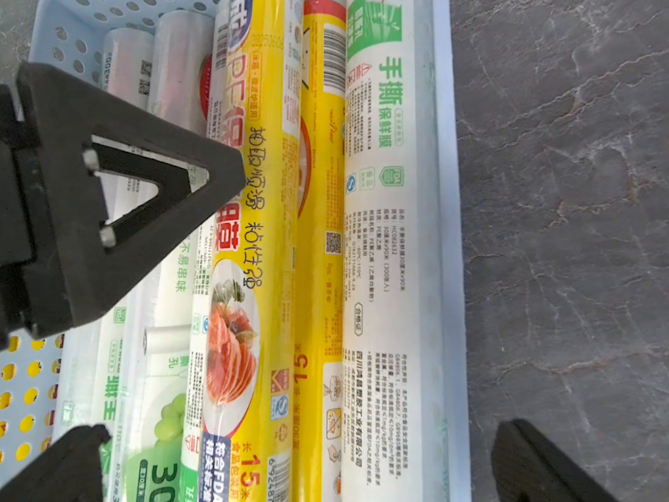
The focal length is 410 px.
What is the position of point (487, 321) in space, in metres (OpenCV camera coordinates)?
(0.076, 0.032, 0.221)

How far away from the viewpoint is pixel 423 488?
18.1cm

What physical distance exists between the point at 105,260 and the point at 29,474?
0.055 metres

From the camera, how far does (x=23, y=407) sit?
0.236m

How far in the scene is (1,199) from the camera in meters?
0.095

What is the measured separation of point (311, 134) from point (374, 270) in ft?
0.260

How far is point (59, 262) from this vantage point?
0.346 feet

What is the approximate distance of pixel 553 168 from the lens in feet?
0.727

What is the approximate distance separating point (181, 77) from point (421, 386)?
21.9 cm

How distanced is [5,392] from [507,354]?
0.278 meters

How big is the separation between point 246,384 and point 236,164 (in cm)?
8.7

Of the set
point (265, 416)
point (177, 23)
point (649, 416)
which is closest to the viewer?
point (265, 416)

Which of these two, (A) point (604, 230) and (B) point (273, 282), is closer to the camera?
(B) point (273, 282)

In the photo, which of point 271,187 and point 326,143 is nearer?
point 271,187

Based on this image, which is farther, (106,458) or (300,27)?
(106,458)

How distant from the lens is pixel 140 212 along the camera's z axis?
14.0 cm

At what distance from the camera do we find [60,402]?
246 mm

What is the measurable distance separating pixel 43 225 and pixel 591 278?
8.96 inches

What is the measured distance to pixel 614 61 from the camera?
220mm

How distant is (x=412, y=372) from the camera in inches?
7.33

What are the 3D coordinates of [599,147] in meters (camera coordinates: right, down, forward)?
(0.130, -0.049, 0.217)

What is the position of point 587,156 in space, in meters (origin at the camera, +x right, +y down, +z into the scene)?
(0.125, -0.045, 0.218)

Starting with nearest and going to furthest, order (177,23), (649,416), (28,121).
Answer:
(28,121) < (649,416) < (177,23)
